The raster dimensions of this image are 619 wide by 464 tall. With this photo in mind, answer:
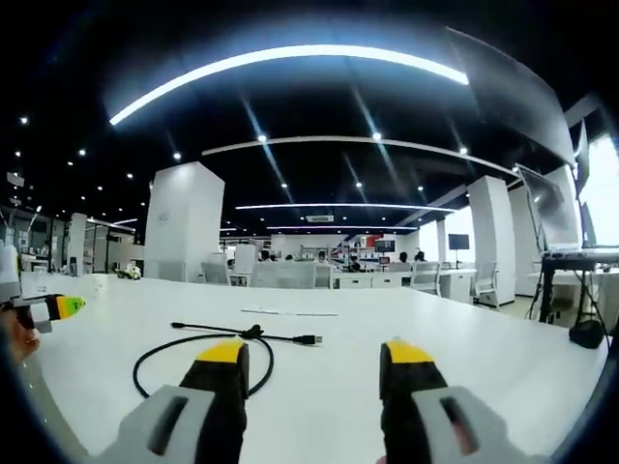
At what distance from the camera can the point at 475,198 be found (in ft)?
10.662

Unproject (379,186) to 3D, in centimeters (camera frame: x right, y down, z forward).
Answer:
(158.7, -142.2, 444.5)

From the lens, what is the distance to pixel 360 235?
17.393ft

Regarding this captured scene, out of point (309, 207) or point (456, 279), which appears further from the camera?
point (309, 207)

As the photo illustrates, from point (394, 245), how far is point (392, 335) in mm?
5187

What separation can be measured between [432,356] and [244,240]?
5.434 metres

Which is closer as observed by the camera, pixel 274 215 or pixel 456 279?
pixel 456 279

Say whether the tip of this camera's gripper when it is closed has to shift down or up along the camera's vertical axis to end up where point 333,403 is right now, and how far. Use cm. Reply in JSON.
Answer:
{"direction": "down", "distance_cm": 10.6}

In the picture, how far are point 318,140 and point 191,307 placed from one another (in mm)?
2874

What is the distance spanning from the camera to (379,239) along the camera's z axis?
17.380ft

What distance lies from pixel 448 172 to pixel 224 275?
465.1 cm

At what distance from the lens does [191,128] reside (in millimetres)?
2324

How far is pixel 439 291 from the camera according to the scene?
236.2 centimetres

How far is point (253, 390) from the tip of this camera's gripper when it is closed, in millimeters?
138

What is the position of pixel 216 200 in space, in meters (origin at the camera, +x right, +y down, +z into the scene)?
(-1.808, -0.873, 3.488)

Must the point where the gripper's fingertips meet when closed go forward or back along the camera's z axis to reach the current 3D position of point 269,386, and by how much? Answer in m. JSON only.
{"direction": "forward", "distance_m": 0.068}

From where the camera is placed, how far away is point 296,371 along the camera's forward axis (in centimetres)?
23.7

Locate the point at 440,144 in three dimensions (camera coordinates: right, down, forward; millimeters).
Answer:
(2211, -1759, 2664)

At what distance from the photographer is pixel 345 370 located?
23.8cm

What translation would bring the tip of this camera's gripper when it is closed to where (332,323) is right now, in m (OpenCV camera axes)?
(0.039, 0.134, 0.349)

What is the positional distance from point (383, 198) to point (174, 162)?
4.965m

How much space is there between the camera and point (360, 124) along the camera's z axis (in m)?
2.552

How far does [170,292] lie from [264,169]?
3.597 metres

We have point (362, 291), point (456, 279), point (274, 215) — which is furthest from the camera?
point (274, 215)

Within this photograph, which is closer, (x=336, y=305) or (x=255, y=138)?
(x=336, y=305)

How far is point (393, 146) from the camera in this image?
2.996 metres

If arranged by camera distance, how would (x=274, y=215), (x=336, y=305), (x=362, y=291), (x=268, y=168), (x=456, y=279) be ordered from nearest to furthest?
1. (x=336, y=305)
2. (x=362, y=291)
3. (x=456, y=279)
4. (x=268, y=168)
5. (x=274, y=215)
